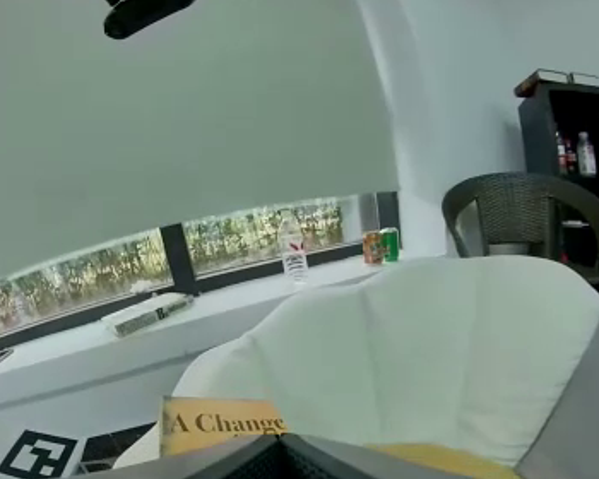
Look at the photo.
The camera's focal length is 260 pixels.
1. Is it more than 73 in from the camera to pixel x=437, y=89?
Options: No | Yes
No
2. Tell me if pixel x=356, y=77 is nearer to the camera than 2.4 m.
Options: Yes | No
Yes
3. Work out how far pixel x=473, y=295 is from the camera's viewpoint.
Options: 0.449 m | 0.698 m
0.449 m
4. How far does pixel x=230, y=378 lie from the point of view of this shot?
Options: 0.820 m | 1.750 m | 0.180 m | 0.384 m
0.384 m
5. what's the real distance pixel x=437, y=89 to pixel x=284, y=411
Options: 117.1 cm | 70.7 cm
117.1 cm
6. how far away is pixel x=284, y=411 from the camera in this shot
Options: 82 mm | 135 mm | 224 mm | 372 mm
372 mm
